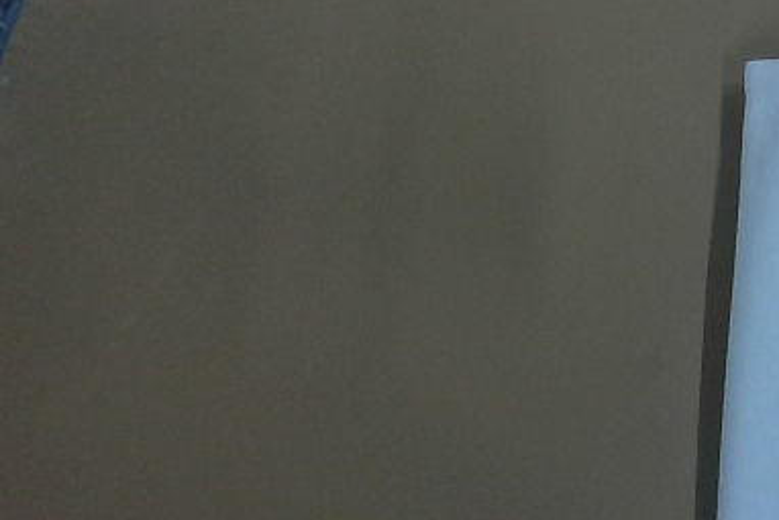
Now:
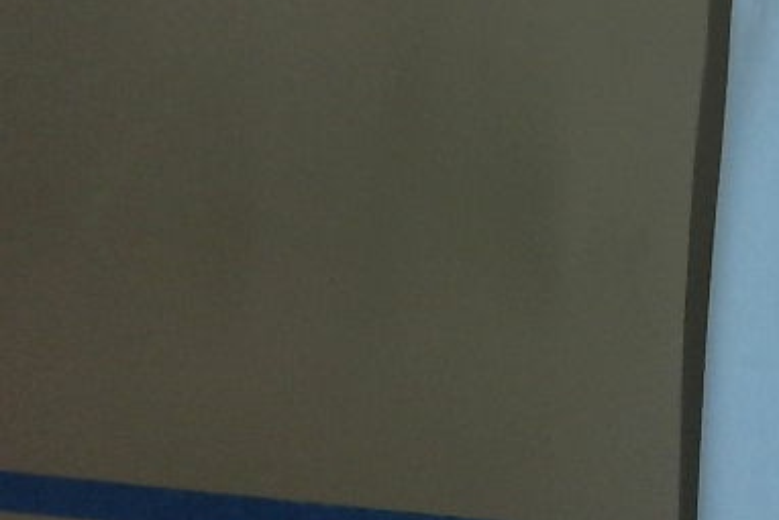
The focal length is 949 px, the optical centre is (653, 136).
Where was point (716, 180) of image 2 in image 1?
[731, 300]
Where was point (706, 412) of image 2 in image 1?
out of view
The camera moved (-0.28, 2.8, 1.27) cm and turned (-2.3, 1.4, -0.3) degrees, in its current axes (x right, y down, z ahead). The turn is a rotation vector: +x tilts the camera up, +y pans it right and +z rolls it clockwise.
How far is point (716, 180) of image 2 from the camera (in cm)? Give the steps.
In image 1: (731, 300)
Lens distortion: small
With the camera's turn undone = (731, 300) rotated by (2.3, -1.4, 0.3) degrees = (707, 261)
Disparity in y = 261 - 180 = 81 px
Pixels from centre = 261 - 136 = 125 px
Depth = (focal length · move down - pixels from centre · move ahead) / disparity = (949 · 2.8 - 125 · 1.27) / 81 = (2657.2 - 158.75) / 81 = 2498.45 / 81 = 30.8 cm
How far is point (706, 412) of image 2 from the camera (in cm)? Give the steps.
In image 1: out of view, so can't triangulate
Depth by eye ≈ 27.9 cm
